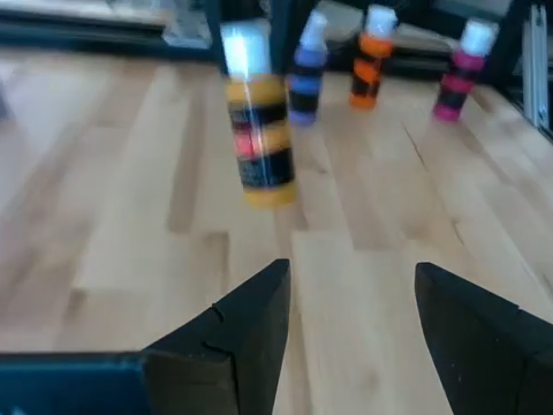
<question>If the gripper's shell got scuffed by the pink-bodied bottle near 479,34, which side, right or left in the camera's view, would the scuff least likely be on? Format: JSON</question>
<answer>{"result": "left"}</answer>
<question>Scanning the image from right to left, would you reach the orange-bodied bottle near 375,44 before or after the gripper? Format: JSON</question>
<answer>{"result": "before"}</answer>
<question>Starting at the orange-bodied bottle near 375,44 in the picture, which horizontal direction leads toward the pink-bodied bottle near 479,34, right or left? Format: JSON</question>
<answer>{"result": "right"}</answer>
